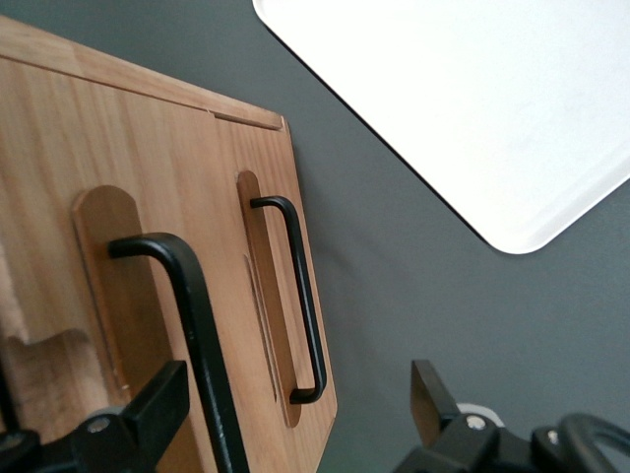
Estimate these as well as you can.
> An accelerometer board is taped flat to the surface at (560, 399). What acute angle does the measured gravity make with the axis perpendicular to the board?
roughly 0°
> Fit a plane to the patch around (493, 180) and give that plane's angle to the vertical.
roughly 89°
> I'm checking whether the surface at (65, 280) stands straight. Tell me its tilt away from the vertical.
roughly 1°
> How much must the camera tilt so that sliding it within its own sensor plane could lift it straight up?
roughly 70°
